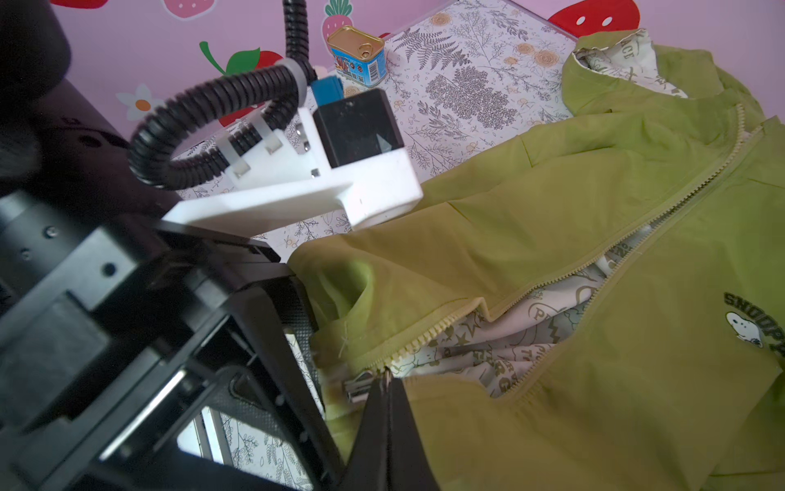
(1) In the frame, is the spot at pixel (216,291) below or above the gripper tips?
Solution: Above
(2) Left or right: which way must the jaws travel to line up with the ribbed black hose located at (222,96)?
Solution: Left
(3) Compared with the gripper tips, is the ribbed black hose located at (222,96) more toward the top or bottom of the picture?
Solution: Top
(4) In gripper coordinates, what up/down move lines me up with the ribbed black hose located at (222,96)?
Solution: Up by 8.6 cm
